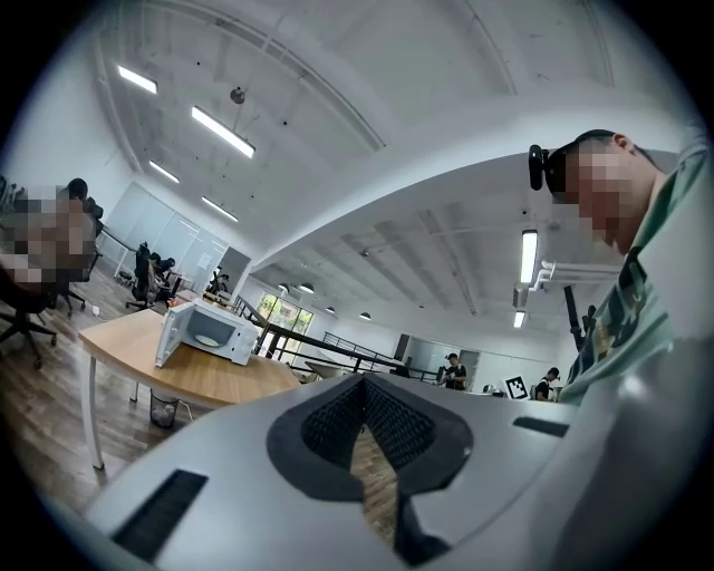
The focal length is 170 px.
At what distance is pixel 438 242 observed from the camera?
9.546 ft

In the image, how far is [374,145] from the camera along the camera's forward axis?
1.749 meters

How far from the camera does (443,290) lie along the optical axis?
5.025 meters

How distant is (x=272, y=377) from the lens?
0.975 metres

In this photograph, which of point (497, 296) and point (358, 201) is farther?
point (497, 296)

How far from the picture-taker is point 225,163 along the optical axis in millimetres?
2975

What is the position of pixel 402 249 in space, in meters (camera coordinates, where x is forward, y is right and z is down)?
(3.926, 1.035, -0.951)

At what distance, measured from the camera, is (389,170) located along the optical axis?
1.301 m

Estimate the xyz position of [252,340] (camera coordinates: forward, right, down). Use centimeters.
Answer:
(93.5, -66.7, 32.7)

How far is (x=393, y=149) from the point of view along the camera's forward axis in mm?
1538

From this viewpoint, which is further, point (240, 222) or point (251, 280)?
point (251, 280)

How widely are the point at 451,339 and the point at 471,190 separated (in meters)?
5.943

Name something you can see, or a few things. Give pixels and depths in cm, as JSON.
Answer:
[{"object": "microwave", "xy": [209, 334], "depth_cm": 90.8}]

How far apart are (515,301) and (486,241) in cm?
132.4

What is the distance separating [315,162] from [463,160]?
2728 millimetres

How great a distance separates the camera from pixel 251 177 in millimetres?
3321

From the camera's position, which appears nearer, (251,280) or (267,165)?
(267,165)

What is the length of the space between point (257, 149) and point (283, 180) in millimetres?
851
